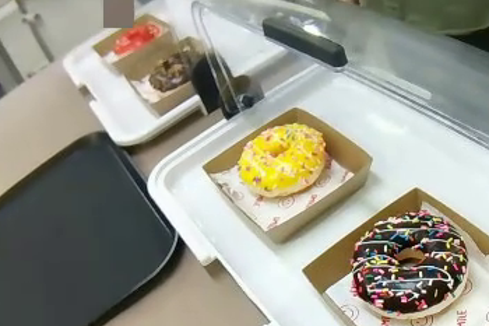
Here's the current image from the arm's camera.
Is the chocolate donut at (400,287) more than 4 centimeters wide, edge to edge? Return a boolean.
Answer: true
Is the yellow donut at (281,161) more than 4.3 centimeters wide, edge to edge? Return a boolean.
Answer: true
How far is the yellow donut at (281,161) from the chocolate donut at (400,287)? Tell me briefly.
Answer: 19.2 centimeters or so.
